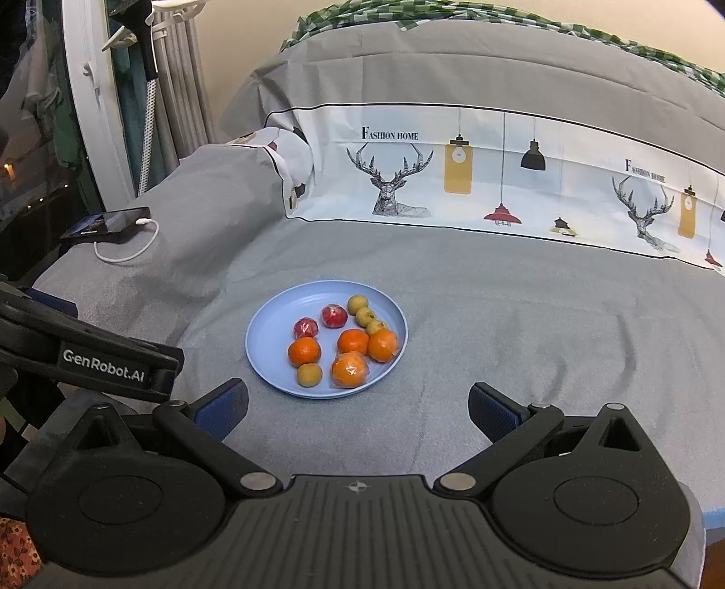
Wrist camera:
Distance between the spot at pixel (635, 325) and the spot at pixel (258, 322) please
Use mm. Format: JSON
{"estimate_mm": 556}
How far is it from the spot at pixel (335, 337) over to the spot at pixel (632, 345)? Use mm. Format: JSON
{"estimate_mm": 425}
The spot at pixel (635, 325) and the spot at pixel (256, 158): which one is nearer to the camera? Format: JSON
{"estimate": "spot at pixel (635, 325)"}
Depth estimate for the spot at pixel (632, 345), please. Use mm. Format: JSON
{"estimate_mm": 364}
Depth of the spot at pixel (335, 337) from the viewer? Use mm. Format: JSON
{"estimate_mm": 425}
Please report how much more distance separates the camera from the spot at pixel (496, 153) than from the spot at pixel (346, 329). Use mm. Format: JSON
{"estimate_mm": 197}
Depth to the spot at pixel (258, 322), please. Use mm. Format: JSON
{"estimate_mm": 431}
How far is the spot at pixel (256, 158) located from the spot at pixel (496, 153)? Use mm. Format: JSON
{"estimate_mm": 497}
